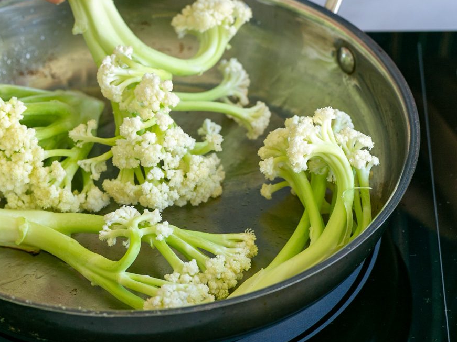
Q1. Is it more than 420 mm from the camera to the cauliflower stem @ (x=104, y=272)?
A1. Yes.

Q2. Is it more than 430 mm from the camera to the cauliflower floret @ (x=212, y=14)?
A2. Yes.

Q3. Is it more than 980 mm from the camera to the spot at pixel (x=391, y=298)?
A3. No.

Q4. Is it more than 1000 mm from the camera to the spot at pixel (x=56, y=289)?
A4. No.

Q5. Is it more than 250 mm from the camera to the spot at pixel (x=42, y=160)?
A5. Yes.

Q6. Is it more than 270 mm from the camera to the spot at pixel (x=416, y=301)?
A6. Yes.

